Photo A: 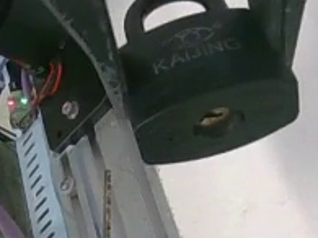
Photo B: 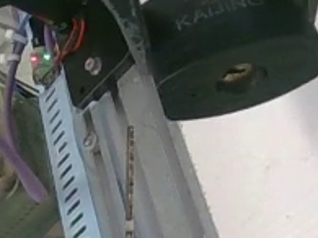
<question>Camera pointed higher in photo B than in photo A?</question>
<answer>No.</answer>
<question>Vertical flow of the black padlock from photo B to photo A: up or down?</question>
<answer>Down.</answer>
